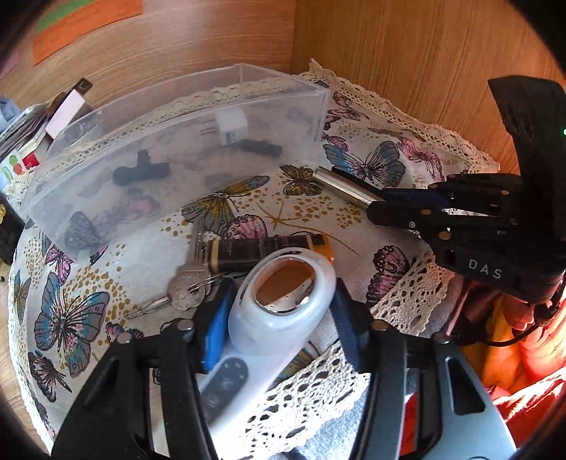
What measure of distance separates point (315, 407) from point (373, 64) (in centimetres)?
43.5

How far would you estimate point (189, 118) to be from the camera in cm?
11.1

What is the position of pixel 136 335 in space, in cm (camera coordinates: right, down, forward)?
(-8.9, 6.5, 9.8)

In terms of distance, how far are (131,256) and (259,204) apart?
0.350 feet

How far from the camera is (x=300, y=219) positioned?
162 mm

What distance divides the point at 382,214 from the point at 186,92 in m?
0.269

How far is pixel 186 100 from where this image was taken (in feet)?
0.897

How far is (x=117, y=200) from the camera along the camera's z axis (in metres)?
0.115

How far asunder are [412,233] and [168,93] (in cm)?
31.0

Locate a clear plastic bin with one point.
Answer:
(106, 170)

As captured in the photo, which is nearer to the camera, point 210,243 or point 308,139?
point 210,243

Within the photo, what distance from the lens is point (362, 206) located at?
0.167 meters

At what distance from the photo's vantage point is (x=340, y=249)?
0.485 ft

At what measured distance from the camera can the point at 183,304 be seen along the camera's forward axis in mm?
115

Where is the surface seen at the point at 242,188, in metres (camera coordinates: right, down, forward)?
(-0.034, -0.032, 0.174)

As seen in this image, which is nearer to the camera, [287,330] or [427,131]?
[287,330]

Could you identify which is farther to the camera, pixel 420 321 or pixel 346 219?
pixel 346 219

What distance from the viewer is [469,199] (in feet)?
0.394
